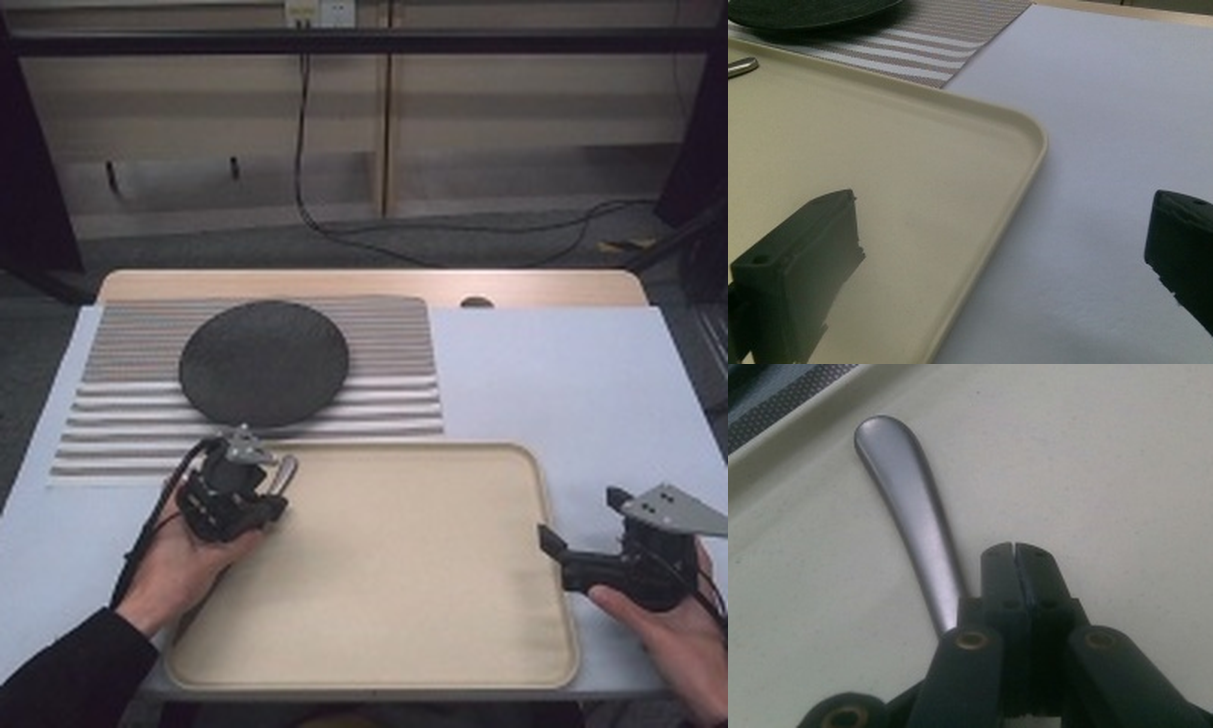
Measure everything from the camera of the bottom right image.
21 cm — is the beige tray near (1182, 471) closer than that to the camera?
(1) Yes (2) No
1

Tell me how far into the scene the metal utensil handle near (906, 505) sits, measured from the camera.
(1) 18.5 cm (2) 12.1 cm (3) 28.5 cm
2

How far is it from the spot at (1167, 600) over to the beige tray near (1182, 471)?
(1) 7.6 cm (2) 4.5 cm (3) 12.7 cm (4) 2.7 cm
2

Need depth of the spot at (1208, 500) from the camera.
(1) 4.2 cm (2) 8.8 cm (3) 6.0 cm (4) 12.8 cm
4

Straight-line distance, the spot at (1175, 512) to the metal utensil handle near (906, 505)?
(1) 5.4 cm (2) 13.5 cm (3) 21.5 cm (4) 8.5 cm
4

Find the distance between the spot at (1184, 721) and the camera.
(1) 5.2 cm (2) 2.9 cm (3) 9.3 cm (4) 1.6 cm
1

What's the distance to the spot at (1175, 512) from the camera position?
(1) 12.6 cm (2) 8.5 cm
1

At what distance from the camera does the spot at (928, 461) appear?
(1) 12.9 cm (2) 24.6 cm (3) 46.9 cm (4) 6.7 cm
1

